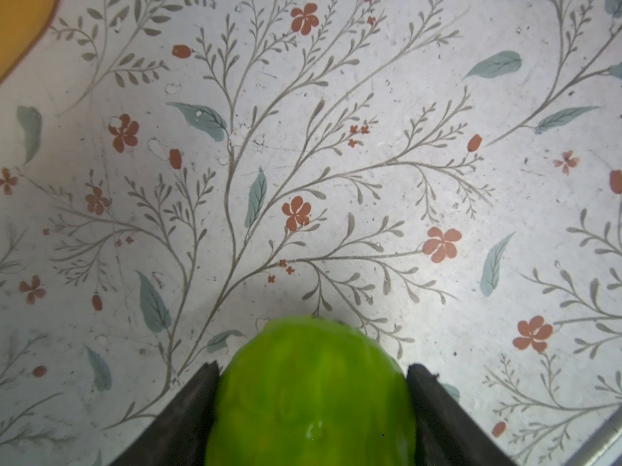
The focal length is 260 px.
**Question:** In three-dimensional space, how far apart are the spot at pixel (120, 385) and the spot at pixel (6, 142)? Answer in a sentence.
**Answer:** Going straight from the spot at pixel (120, 385) to the spot at pixel (6, 142) covers 13.4 centimetres.

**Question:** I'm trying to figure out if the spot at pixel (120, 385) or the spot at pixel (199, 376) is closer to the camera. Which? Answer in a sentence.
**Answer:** From the camera's viewpoint, the closer of the spot at pixel (120, 385) and the spot at pixel (199, 376) is the spot at pixel (199, 376).

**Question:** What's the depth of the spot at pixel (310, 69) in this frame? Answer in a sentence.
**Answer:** From where the picture was taken, the spot at pixel (310, 69) is about 12.6 centimetres away.

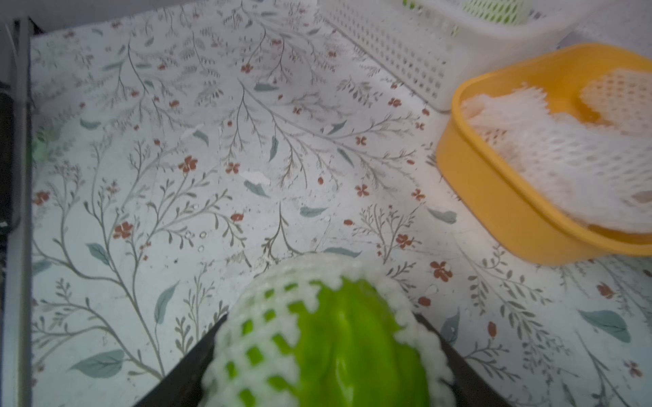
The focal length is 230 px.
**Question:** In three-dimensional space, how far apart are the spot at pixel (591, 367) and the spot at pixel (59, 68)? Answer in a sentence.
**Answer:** Going straight from the spot at pixel (591, 367) to the spot at pixel (59, 68) covers 63.0 centimetres.

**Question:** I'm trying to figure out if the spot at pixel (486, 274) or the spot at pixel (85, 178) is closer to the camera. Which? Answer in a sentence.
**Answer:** From the camera's viewpoint, the closer of the spot at pixel (486, 274) and the spot at pixel (85, 178) is the spot at pixel (486, 274).

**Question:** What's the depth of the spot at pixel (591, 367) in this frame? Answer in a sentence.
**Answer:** From where the picture was taken, the spot at pixel (591, 367) is about 15.9 centimetres away.

